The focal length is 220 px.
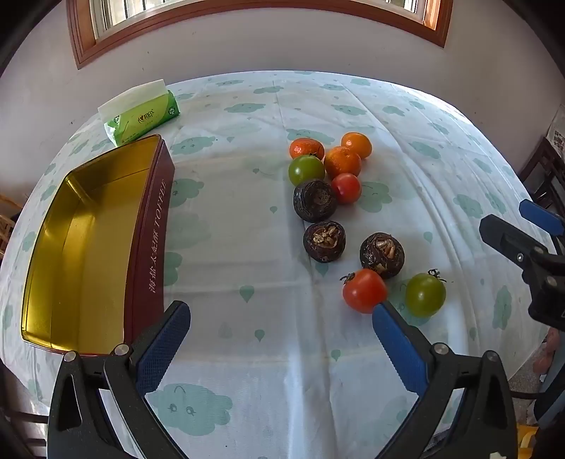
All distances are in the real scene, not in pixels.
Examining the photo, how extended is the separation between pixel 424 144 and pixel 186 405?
18.55 inches

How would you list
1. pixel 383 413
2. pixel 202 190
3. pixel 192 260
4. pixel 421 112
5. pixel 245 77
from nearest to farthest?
1. pixel 383 413
2. pixel 192 260
3. pixel 202 190
4. pixel 421 112
5. pixel 245 77

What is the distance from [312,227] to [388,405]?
0.162m

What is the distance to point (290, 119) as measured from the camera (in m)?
0.306

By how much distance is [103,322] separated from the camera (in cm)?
14.2

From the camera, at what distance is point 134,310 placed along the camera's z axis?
0.110 metres

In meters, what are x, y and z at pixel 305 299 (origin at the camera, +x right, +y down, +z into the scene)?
(0.018, 0.046, 0.164)

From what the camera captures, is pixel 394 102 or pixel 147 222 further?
pixel 394 102

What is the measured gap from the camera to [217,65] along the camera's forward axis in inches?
22.84

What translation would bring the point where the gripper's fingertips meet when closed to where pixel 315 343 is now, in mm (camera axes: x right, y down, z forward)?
(26, 41, 15)

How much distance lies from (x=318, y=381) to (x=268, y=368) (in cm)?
3.7

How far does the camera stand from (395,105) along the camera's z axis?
15.05 inches

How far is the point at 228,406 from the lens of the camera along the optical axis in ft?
0.390

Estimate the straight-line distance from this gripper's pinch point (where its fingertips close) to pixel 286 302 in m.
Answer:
0.035

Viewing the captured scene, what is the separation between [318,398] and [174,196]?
23.8 cm

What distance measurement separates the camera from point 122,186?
23.0 cm

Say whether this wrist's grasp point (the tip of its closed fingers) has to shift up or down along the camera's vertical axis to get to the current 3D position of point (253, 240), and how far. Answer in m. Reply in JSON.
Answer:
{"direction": "up", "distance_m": 0.035}

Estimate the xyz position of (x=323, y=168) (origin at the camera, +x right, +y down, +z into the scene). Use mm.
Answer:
(42, -71, 206)

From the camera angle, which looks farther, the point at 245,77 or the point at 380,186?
the point at 245,77

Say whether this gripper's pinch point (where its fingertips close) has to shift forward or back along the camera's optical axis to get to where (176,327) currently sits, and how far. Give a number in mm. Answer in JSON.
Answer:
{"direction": "back", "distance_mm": 46}

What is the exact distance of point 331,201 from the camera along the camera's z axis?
188mm

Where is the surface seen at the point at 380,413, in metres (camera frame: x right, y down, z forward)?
(0.075, 0.132, 0.113)

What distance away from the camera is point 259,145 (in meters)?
0.265

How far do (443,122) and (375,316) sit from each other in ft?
1.869

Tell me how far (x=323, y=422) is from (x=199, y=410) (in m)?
0.090

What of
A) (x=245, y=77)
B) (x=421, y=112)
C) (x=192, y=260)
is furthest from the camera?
(x=245, y=77)

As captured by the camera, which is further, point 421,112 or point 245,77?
point 245,77
